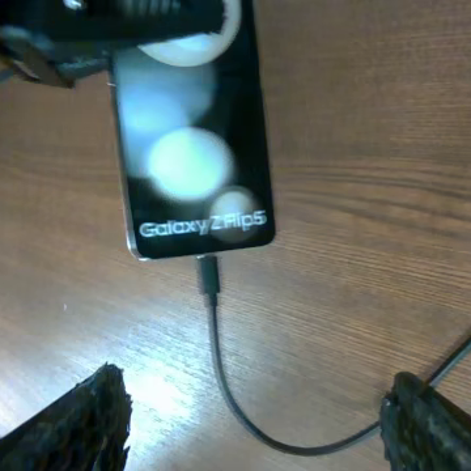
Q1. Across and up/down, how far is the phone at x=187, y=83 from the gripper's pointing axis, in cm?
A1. 3.5 centimetres left, then 5.3 centimetres up.

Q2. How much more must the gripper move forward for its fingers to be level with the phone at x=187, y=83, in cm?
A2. About 13.7 centimetres.

